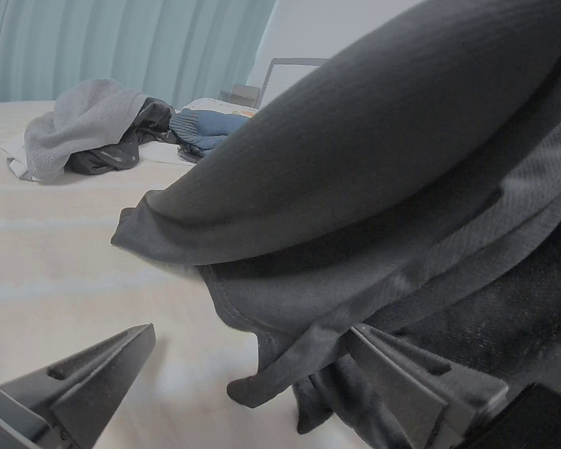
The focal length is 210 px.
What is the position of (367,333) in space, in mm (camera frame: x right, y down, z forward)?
(40, 48, 84)

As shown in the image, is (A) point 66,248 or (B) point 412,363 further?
(A) point 66,248

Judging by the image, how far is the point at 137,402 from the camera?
0.217ft

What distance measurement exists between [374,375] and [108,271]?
172 mm

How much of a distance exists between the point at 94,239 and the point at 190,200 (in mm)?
112

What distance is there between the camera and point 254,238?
10.6cm

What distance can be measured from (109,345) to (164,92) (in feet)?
4.900

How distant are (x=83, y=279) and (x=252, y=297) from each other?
0.120 m

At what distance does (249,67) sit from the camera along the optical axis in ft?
4.272

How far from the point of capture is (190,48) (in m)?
0.989

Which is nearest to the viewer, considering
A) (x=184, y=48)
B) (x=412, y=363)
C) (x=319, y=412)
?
(x=412, y=363)

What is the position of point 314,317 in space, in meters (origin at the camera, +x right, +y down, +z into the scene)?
(0.018, 0.047, 0.101)

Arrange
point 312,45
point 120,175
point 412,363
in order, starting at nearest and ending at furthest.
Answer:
1. point 412,363
2. point 120,175
3. point 312,45

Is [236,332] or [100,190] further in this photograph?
[100,190]

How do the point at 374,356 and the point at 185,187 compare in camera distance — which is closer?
the point at 374,356

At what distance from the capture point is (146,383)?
76 millimetres

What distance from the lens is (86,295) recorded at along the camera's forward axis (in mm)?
95

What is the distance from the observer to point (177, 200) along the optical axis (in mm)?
110

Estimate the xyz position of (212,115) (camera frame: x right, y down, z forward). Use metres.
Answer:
(-0.120, -0.203, 0.341)

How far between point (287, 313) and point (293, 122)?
9.3 centimetres

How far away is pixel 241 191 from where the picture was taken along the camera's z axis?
91 mm

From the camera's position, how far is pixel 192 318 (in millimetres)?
122

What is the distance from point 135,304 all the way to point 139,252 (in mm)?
46
